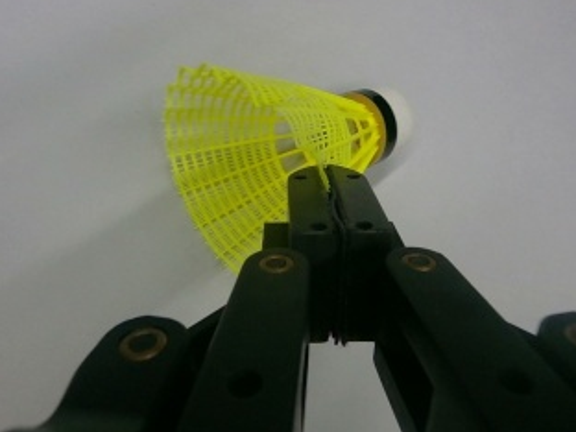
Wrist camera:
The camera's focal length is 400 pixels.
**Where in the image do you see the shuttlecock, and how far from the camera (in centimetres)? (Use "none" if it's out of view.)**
272,152, 13.8 cm

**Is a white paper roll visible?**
no

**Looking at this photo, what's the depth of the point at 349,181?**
Around 11.4 cm.

